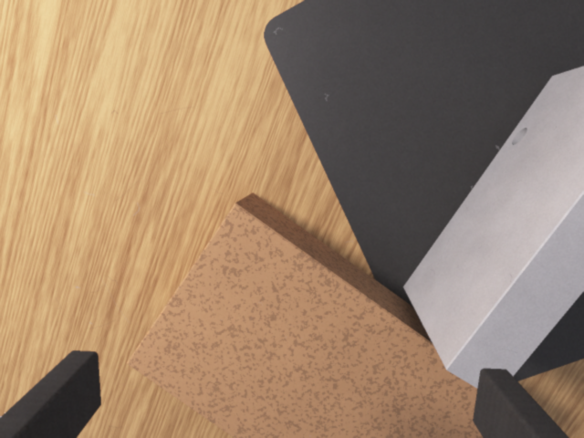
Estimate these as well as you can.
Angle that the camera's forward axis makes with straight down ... 12 degrees
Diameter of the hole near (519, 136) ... 1.0 centimeters
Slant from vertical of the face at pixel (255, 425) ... 90 degrees
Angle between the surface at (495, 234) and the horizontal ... 90 degrees
